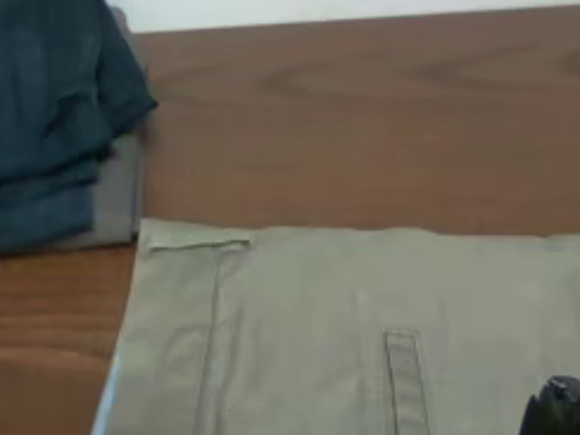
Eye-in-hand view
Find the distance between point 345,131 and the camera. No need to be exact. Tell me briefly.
Depth: 477 millimeters.

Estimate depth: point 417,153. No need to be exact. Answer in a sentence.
That's 458 millimeters.

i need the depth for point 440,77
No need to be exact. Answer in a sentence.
It's about 534 millimeters away.

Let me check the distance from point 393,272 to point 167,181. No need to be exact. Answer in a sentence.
It's about 136 millimeters.

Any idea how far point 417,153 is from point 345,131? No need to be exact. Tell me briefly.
Looks like 45 millimeters.

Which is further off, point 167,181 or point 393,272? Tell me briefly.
Farther: point 167,181

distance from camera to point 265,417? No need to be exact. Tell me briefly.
About 306 millimeters.

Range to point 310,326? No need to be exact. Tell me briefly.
Depth: 345 millimeters.

